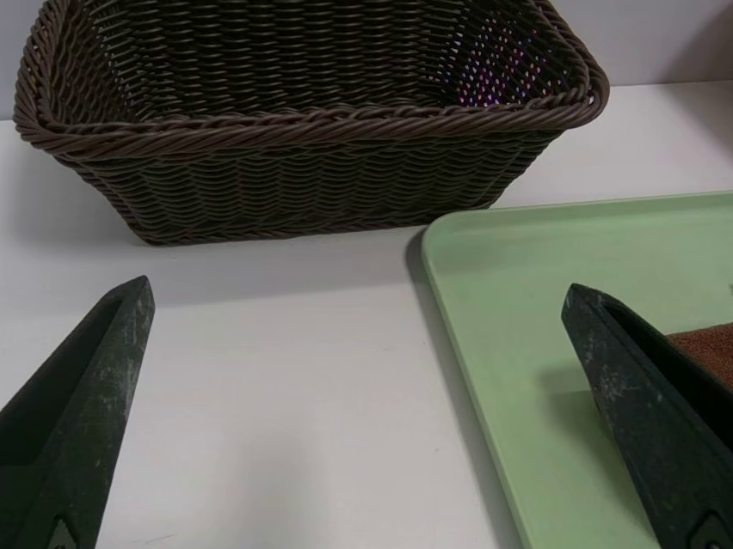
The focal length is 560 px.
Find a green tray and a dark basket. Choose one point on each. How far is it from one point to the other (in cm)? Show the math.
Green tray: pixel (672, 250), depth ≈ 34.4 cm
Dark basket: pixel (385, 112), depth ≈ 26.1 cm
Gap across the image ≈ 19.8 cm
Depth gap = 34.4 − 26.1 = 8.3 cm
Straight-line distance = √(gap across the image² + depth gap²) = √(19.8² + 8.3²) = 21.5 cm
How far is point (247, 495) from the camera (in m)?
0.245
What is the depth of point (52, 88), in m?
0.285
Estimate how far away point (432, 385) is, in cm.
28.3
